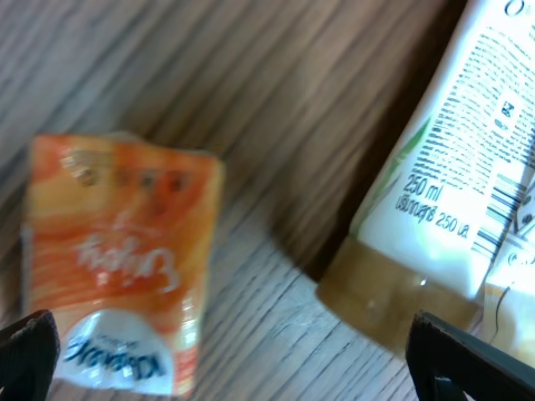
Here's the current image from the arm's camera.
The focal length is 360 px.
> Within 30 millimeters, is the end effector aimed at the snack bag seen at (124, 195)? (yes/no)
No.
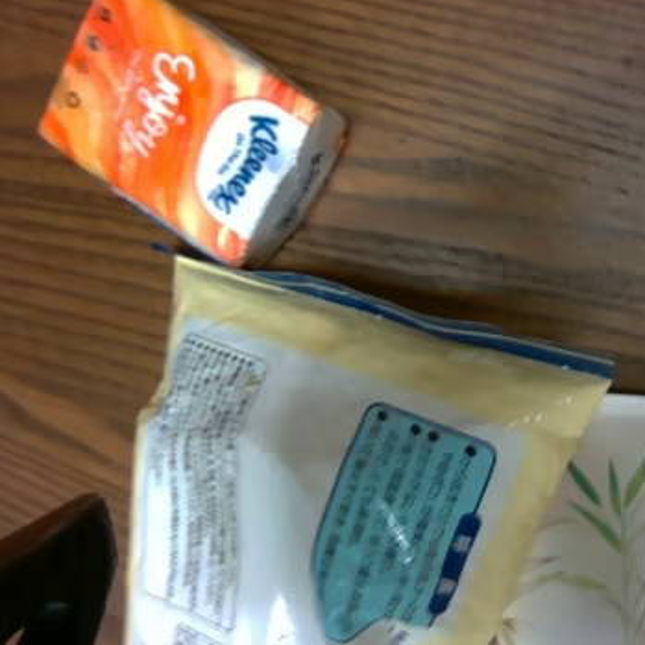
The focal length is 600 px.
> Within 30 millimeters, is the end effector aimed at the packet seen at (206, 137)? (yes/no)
No.
